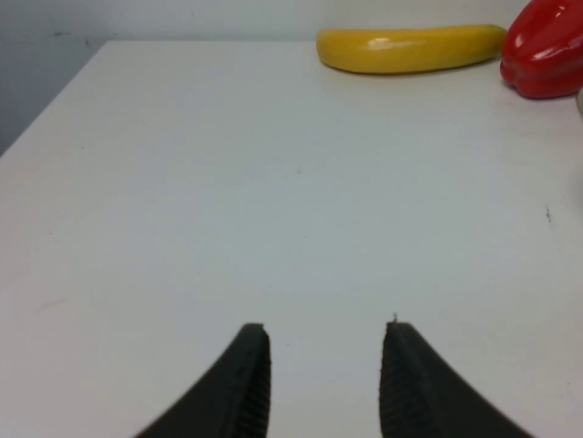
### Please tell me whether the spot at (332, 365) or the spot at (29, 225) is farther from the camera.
spot at (29, 225)

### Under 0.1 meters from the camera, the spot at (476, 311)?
No

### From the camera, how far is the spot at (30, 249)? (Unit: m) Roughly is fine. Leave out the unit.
0.33

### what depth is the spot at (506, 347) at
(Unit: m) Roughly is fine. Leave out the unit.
0.27

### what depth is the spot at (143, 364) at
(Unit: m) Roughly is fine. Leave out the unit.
0.27

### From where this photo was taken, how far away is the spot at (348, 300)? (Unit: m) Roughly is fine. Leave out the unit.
0.29

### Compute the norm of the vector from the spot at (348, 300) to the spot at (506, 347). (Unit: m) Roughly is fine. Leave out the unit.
0.08

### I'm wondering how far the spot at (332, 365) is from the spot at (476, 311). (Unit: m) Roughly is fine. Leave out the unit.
0.08

